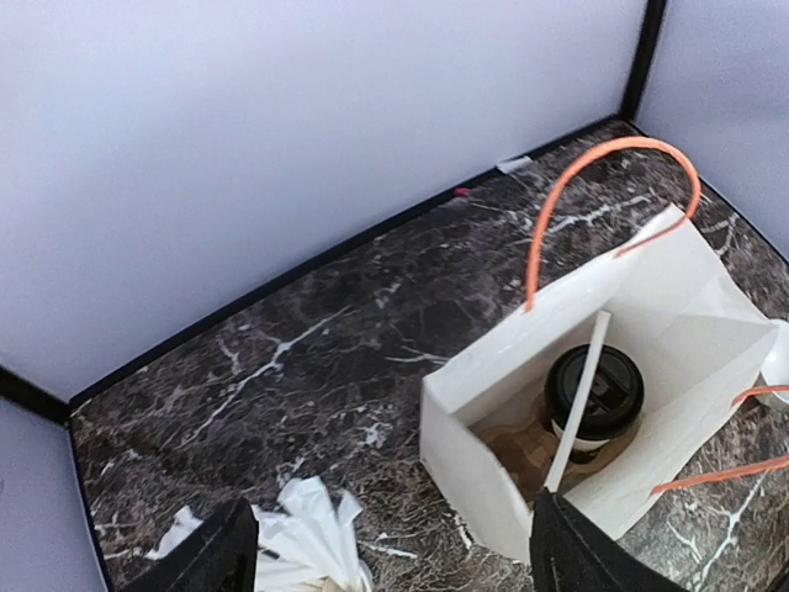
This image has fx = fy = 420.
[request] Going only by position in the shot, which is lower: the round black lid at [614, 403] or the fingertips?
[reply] The fingertips
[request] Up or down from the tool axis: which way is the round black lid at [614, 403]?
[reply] Down
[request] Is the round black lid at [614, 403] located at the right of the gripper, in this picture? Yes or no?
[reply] Yes
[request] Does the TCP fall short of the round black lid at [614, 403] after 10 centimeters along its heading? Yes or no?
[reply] Yes
